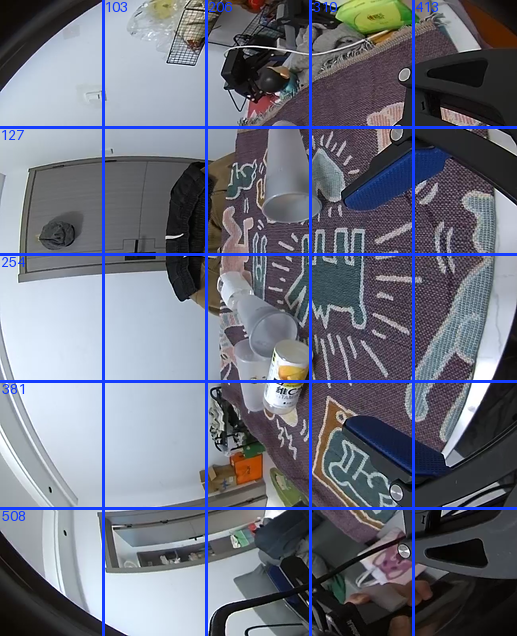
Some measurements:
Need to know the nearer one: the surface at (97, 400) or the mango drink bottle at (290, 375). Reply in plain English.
Should be the mango drink bottle at (290, 375).
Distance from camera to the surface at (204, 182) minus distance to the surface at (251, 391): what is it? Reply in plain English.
The gap is 182 mm.
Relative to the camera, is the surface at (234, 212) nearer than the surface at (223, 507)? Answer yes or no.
Yes
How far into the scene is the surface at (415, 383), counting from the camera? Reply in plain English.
Estimated at 229 mm.
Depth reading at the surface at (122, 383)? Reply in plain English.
Close to 1676 mm.
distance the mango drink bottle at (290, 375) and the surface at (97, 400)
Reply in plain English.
It's about 2033 mm.
